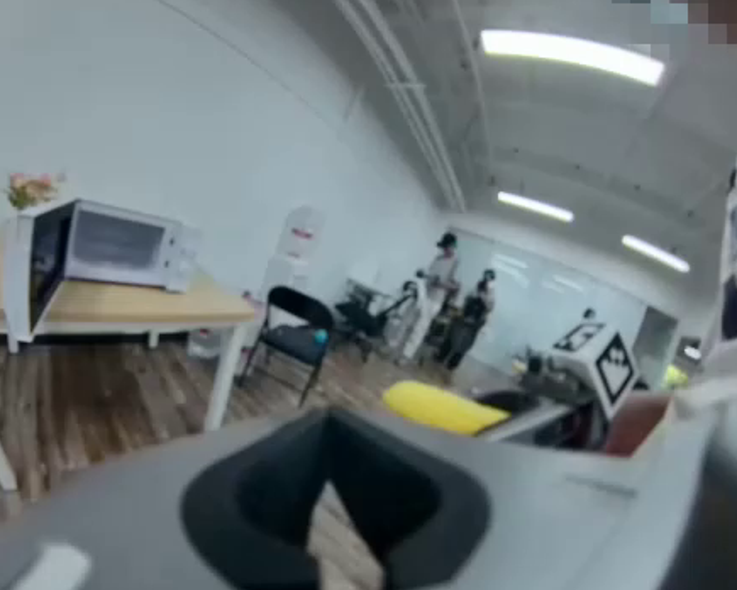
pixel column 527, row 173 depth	4.27 m.
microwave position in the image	column 104, row 246
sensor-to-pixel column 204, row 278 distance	1.02 m.
